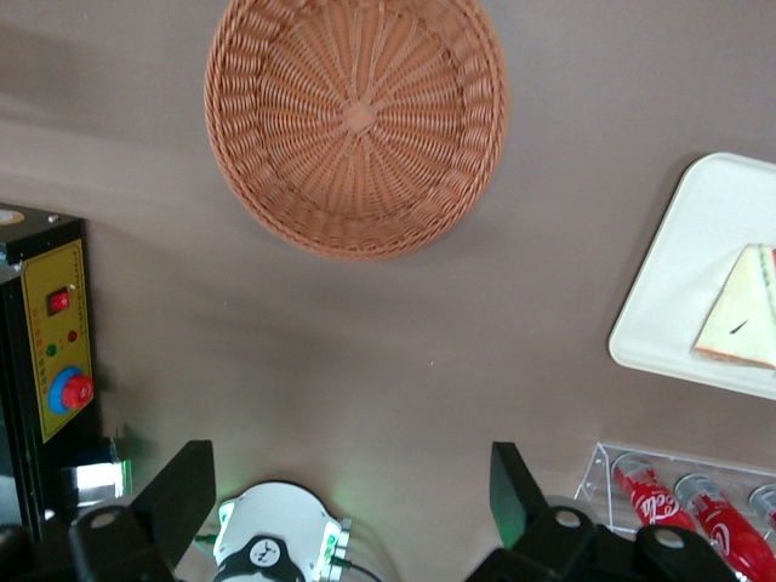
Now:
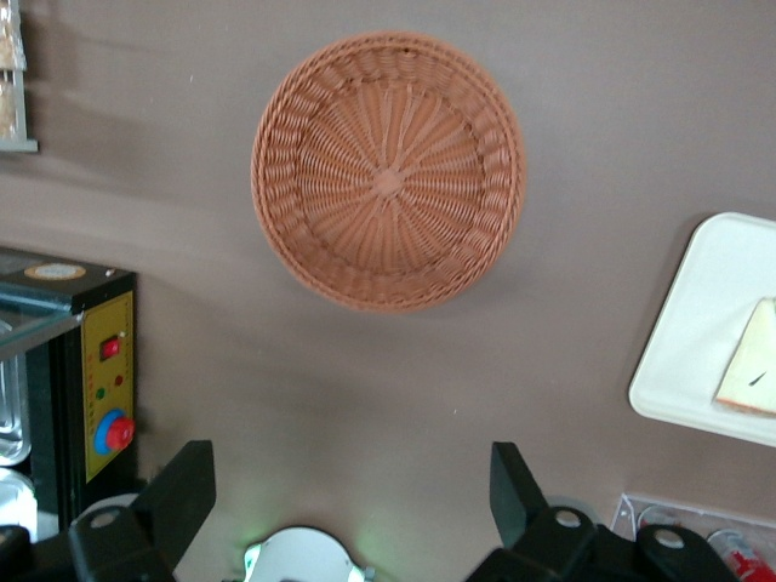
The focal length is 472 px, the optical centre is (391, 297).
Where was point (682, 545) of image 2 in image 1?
on the gripper
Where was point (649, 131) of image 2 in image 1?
[643, 61]
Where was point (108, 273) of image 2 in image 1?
[51, 219]
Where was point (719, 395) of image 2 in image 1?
[698, 344]
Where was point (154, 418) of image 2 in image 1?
[115, 375]
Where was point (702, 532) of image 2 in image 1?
[673, 477]
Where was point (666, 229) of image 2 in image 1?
[655, 171]
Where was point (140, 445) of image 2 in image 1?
[101, 404]
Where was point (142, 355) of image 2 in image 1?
[98, 309]
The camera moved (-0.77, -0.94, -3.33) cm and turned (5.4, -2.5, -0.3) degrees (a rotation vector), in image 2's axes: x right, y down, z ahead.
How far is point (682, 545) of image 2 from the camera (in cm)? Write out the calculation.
In image 1: it moves with the camera, so can't triangulate
Depth by eye: about 9.2 cm
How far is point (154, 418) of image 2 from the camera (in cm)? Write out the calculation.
In image 1: (115, 375)
Lens distortion: small
Corrected for the turn = (115, 375) rotated by (-5.4, 2.5, 0.3) degrees = (136, 418)
Disparity in x = 136 - 154 = -18 px
Pixels from centre = 136 - 391 = -255 px
Depth = (focal length * move right - pixels from centre * move ahead) / disparity = (472 * (-0.77) - (-255) * (-3.33)) / (-18) = (-363.44 - 849.15) / (-18) = -1212.59 / (-18) = 67.4 cm
